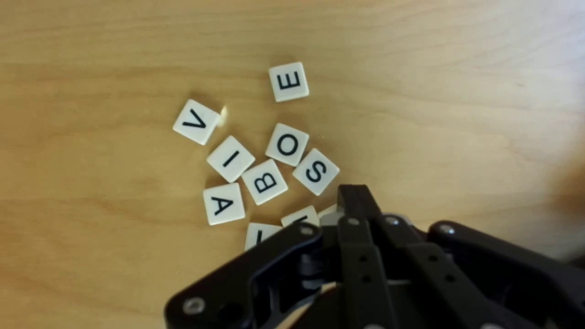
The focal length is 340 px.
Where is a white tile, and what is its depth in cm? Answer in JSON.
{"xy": [287, 74], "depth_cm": 18.0}
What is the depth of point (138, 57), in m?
0.179
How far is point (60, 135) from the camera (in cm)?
17.3
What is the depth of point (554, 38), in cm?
19.5
